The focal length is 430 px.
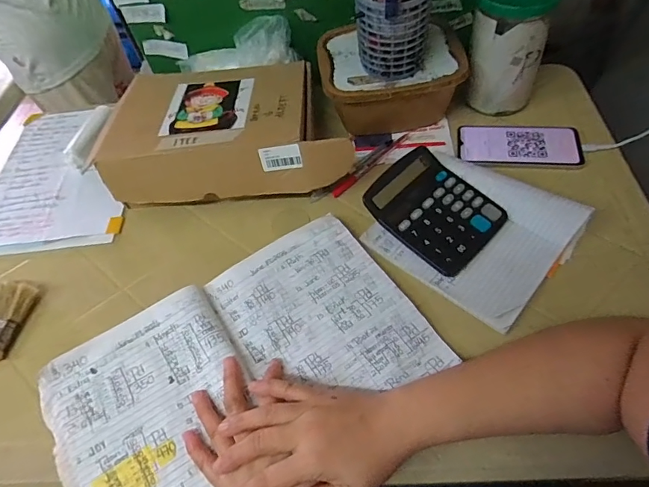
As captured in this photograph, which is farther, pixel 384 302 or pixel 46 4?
pixel 46 4

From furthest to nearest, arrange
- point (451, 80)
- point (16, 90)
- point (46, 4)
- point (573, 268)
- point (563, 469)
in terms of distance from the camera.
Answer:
point (16, 90) > point (46, 4) > point (451, 80) > point (573, 268) > point (563, 469)

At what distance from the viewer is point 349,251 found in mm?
509

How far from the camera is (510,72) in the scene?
55.9 centimetres

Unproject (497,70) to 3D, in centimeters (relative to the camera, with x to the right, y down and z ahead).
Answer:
(23.0, -23.0, 56.3)

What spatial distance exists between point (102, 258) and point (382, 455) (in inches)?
16.53

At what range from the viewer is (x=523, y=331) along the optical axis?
0.44 m

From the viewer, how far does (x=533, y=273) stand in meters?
0.47

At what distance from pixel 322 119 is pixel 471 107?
0.733 ft

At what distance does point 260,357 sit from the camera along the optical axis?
459 mm

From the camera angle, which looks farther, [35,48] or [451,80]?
[35,48]

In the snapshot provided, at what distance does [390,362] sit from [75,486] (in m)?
0.32

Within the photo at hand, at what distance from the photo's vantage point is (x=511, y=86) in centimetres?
57.4

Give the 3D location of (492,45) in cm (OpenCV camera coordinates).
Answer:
(21.5, -25.3, 54.3)

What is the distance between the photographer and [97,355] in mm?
465

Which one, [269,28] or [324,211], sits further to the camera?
[269,28]

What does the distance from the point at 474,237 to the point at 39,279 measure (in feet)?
1.75

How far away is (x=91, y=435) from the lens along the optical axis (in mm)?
431

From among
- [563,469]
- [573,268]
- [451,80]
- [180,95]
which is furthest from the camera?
[180,95]

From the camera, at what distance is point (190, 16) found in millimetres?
673

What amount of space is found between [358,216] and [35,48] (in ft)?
3.01

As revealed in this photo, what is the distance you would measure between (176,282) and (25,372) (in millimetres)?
181

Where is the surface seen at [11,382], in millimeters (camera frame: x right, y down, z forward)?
(-339, 150, 484)
